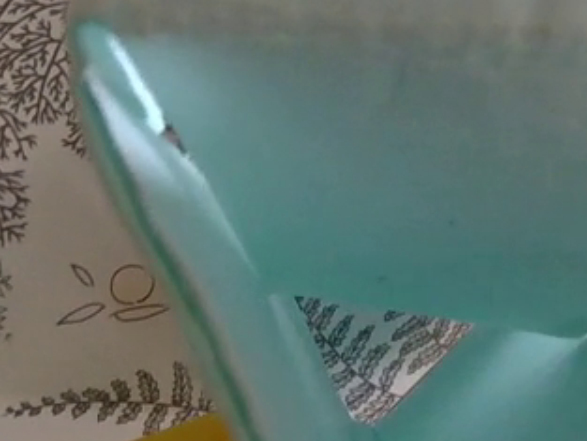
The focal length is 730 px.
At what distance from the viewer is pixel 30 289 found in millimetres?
134

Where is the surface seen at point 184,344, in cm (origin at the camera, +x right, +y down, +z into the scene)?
(-1.9, 2.2, 13.8)

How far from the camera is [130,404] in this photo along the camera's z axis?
13.6cm

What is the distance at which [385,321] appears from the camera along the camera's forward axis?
145 millimetres

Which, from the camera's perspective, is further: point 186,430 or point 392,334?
point 392,334

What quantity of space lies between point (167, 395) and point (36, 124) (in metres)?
0.054

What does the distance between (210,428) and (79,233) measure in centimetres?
6.2

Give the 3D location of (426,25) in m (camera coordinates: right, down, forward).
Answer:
(0.009, -0.013, 0.047)

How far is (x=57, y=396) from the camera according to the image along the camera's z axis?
0.134m

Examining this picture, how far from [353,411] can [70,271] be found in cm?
5.8

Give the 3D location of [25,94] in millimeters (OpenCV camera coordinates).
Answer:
(-48, -23, 137)

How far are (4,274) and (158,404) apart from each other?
1.37 inches

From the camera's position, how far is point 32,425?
0.133 m

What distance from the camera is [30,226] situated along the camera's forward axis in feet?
0.443

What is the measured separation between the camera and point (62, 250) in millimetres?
136

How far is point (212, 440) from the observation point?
0.270 feet

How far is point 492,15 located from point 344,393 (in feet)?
0.350

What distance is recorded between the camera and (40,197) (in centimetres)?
13.6

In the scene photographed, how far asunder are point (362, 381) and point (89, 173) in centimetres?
6.4
